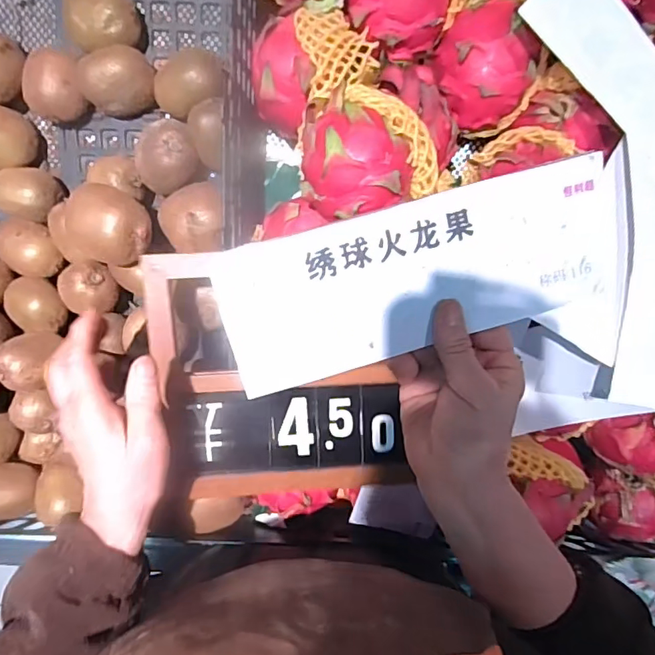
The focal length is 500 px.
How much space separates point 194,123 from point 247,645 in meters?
0.421

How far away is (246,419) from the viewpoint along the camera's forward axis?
17.19 inches

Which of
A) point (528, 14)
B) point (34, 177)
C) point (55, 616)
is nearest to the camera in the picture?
point (55, 616)

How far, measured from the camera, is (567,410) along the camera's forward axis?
1.470 feet

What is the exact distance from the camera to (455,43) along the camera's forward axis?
449 mm

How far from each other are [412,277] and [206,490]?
0.272 m

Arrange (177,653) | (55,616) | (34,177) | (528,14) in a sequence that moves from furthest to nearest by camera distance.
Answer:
(34,177), (528,14), (55,616), (177,653)

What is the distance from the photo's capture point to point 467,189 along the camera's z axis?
30.8cm

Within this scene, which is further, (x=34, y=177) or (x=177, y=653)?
(x=34, y=177)

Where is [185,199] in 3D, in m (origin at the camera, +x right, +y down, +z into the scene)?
(-0.138, -0.123, 0.494)

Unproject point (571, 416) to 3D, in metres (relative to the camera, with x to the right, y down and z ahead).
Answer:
(0.216, 0.080, 0.447)

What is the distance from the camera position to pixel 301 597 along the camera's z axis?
308mm

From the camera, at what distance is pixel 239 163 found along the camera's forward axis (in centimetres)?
49.3

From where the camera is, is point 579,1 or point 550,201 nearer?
point 550,201

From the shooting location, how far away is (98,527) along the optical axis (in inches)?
13.15

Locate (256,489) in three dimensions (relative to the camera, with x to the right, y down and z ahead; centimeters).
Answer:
(-6.5, 14.8, 45.0)

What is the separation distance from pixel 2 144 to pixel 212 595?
452mm

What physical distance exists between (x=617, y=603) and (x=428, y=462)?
158mm

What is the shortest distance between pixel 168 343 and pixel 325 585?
221mm

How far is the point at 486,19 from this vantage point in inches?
17.61

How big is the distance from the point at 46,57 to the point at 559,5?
17.59 inches

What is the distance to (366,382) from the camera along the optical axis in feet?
1.428
